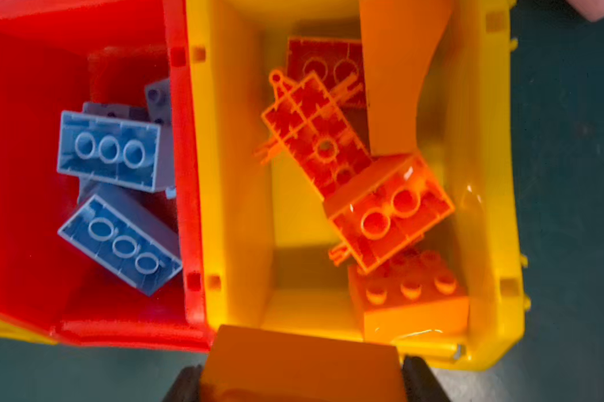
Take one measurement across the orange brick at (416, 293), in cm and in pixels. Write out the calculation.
Actual size ~ 4.9 cm
Edges: (353, 304), (461, 286)
Size in pixels = sqrt((461 - 353)**2 + (304 - 286)**2) = 109 px
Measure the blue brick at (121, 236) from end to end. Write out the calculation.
Actual size ~ 6.3 cm
Edges: (82, 204), (171, 277)
Size in pixels = sqrt((171 - 82)**2 + (277 - 204)**2) = 115 px
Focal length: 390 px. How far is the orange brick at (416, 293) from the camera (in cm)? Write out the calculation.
Depth = focal length * actual size / size in pixels = 390 * 4.9 / 109 = 17.5 cm
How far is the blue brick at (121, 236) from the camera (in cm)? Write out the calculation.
Depth = focal length * actual size / size in pixels = 390 * 6.3 / 115 = 21.4 cm
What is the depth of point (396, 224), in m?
0.173
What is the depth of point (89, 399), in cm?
27.4
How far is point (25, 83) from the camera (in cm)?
20.9
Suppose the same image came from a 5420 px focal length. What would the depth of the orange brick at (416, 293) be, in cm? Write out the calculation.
Depth = focal length * actual size / size in pixels = 5420 * 4.9 / 109 = 243.7 cm
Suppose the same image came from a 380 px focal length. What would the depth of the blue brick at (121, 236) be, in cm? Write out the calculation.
Depth = focal length * actual size / size in pixels = 380 * 6.3 / 115 = 20.8 cm
